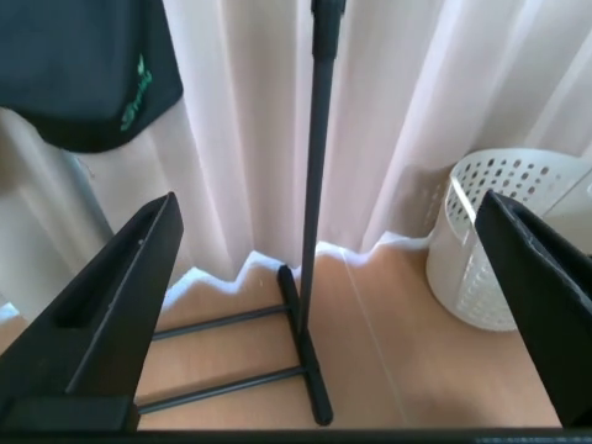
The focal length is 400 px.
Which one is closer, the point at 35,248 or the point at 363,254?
the point at 35,248

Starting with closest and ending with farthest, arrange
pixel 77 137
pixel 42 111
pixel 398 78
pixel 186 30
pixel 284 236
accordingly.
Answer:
pixel 42 111
pixel 77 137
pixel 186 30
pixel 398 78
pixel 284 236

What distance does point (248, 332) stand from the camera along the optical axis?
103.6cm

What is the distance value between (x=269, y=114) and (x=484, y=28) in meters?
0.408

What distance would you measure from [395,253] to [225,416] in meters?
0.643

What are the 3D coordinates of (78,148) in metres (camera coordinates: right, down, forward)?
(-0.288, -0.098, 0.539)

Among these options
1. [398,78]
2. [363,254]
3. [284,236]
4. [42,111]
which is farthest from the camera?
[363,254]

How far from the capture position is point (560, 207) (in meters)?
1.039

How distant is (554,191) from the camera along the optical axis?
1.040 metres

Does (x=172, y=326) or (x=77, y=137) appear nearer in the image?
(x=77, y=137)

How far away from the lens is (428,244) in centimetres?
121.5

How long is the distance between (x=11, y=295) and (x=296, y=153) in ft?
2.245

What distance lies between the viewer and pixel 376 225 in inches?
41.94

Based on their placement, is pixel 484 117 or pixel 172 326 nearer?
pixel 484 117

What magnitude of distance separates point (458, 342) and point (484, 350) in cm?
6.6

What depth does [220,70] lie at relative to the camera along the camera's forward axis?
686mm

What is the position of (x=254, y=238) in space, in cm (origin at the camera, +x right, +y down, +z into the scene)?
(-11.2, 4.4, 110.5)

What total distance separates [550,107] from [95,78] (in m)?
0.935

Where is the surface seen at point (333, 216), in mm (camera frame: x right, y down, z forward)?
(101, -16, 1079)

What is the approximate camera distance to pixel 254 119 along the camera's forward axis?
0.777m

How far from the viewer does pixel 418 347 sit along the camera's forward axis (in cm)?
101.9

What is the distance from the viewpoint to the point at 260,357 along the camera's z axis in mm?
996

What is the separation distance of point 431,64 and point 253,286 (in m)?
0.711
